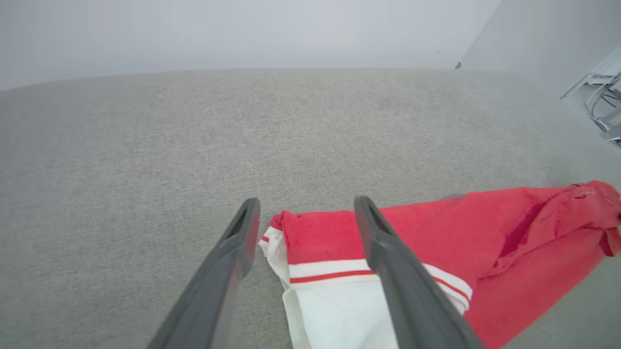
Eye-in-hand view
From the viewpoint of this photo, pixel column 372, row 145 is 294 mm away.
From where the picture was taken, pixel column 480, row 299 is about 213 mm away.
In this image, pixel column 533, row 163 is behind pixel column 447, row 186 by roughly 62 mm.
